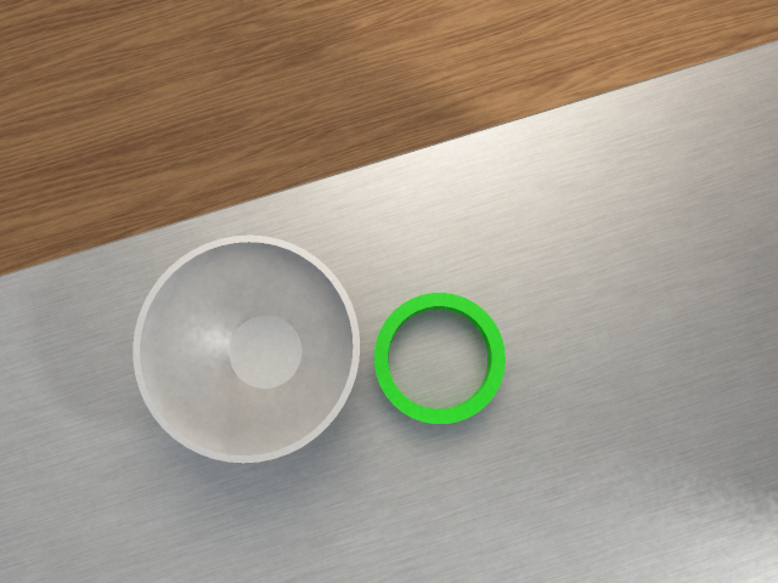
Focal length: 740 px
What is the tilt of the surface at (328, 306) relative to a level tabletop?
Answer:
About 60 degrees
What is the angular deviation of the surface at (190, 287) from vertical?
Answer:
About 25 degrees
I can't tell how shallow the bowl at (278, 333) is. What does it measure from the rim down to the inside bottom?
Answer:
About 7.3 centimeters
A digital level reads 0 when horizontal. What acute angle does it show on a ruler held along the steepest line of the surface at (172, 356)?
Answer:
About 60 degrees
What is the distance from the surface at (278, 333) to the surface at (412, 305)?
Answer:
About 10.6 centimeters
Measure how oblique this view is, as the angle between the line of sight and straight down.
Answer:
About 7 degrees
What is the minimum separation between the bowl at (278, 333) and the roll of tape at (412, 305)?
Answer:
About 2.4 centimeters
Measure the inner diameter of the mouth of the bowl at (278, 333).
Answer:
About 14.2 centimeters
